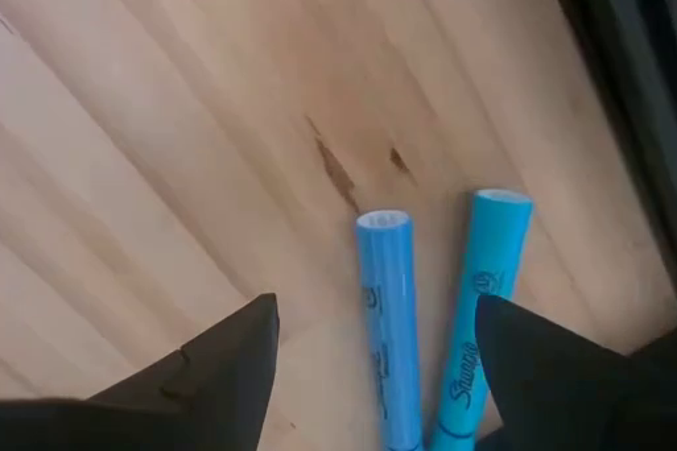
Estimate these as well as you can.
The approach depth from the fingertips to the blue marker at (386, 226) is about 1 inch.
